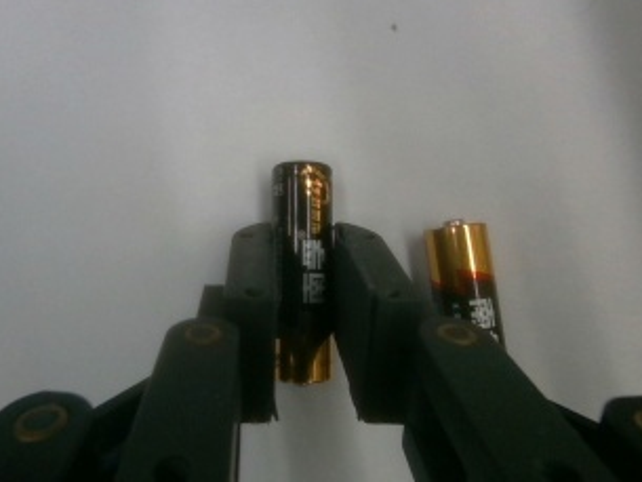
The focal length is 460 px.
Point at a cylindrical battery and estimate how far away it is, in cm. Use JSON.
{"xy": [302, 177], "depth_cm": 8.8}
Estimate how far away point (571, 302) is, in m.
0.11
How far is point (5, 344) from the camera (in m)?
0.11
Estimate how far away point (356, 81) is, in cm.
11.7
